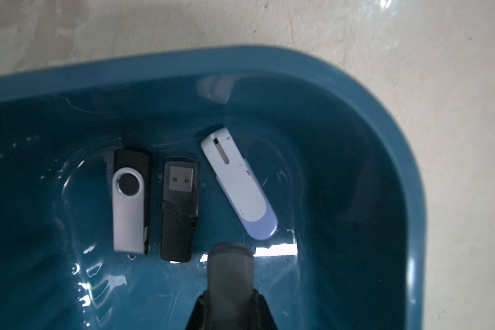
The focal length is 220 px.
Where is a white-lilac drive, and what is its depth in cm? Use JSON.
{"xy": [239, 186], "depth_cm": 11.1}
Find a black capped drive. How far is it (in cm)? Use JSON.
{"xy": [179, 211], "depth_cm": 11.3}
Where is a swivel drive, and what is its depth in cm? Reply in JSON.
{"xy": [131, 207], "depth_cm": 11.3}
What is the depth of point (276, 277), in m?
0.13
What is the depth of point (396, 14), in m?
0.11
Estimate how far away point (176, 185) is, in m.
0.11
